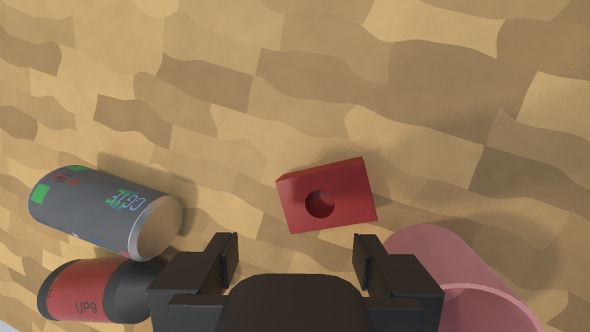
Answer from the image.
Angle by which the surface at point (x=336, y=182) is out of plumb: 90°
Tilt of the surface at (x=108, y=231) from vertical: 81°
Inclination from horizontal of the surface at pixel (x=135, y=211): 49°
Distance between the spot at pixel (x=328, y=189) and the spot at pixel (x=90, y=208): 0.210 m
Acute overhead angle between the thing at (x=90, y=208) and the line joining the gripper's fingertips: 13°
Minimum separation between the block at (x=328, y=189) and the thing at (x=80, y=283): 0.129 m
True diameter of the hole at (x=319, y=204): 0.025 m
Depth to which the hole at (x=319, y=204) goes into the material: 0.021 m
